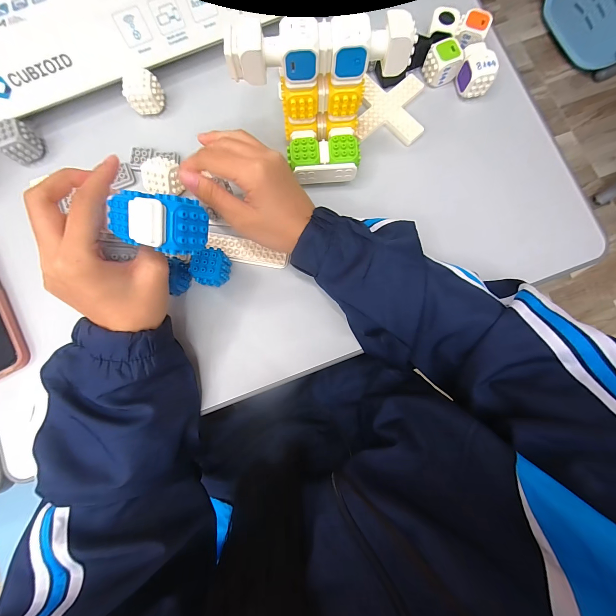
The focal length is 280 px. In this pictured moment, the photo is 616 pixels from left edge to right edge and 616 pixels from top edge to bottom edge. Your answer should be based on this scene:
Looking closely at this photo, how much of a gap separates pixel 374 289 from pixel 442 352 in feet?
0.317

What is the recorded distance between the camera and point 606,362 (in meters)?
0.213

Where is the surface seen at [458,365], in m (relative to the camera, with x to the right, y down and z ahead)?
(0.144, 0.055, 0.272)

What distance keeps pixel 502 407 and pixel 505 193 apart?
0.248m

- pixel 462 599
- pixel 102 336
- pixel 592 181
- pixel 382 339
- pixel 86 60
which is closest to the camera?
pixel 462 599

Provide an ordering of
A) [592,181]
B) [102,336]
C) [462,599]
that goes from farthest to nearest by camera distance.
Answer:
[592,181] > [102,336] > [462,599]

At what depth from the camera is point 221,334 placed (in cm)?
30.8

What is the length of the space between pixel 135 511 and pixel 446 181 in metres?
0.474

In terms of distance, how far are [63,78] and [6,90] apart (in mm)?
58

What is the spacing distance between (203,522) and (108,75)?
492mm

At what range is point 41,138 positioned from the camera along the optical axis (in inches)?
13.30

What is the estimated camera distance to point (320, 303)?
31.5 cm

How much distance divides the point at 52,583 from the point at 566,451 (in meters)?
0.403

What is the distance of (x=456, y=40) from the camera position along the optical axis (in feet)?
1.041

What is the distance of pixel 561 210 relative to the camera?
0.326m

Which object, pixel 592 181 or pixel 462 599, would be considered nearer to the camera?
pixel 462 599

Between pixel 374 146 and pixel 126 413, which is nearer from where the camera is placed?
pixel 126 413

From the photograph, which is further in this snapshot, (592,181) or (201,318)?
(592,181)

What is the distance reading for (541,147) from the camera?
1.079 ft

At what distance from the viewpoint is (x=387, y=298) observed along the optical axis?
248 mm

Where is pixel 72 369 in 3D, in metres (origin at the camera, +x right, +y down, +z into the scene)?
(-0.198, 0.052, 0.239)

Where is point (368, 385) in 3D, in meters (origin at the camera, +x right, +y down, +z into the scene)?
(0.076, 0.097, 0.355)

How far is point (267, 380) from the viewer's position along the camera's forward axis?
30.9 cm
